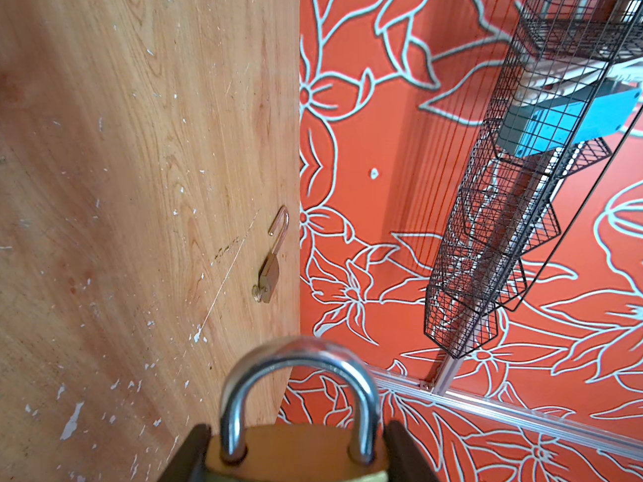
### Depth estimate for the steel shackle, please. Answer in a sentence.
I'd estimate 7.6 cm.

### I'm wondering how far the surface at 368,449 is from the surface at 137,478. Answer in a sentence.
That's roughly 27.5 cm.

